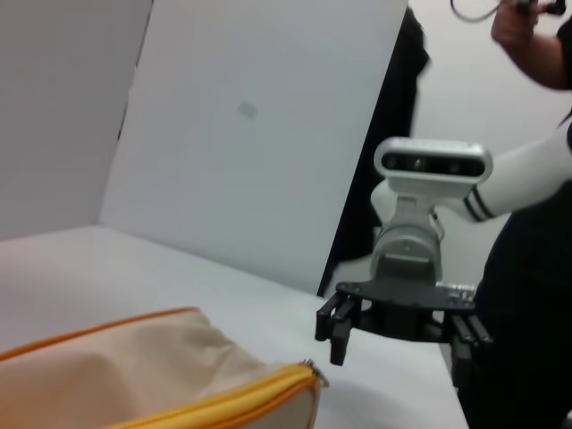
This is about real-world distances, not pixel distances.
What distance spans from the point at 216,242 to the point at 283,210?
0.412 feet

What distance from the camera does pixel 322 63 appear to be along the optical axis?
887 mm

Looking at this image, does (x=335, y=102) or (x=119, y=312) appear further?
(x=335, y=102)

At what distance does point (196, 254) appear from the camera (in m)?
0.915

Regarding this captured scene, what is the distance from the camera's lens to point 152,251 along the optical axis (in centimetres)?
86.1

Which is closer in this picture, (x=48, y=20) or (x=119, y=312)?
(x=119, y=312)

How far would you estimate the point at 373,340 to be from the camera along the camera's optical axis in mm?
745

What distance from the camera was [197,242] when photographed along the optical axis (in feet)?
3.007

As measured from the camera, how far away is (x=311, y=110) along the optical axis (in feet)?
2.922

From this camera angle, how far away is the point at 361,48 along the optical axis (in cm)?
88.0

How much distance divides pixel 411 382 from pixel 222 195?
43.4 cm

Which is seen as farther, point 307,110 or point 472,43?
point 472,43

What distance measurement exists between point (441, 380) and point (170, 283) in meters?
0.368

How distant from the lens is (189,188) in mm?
916

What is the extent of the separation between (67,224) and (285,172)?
1.154 ft

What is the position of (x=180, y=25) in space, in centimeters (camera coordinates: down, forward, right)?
(-31.9, 91.0, -16.4)

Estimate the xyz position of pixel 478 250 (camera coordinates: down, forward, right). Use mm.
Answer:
(104, 1693, 613)

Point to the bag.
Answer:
(133, 365)
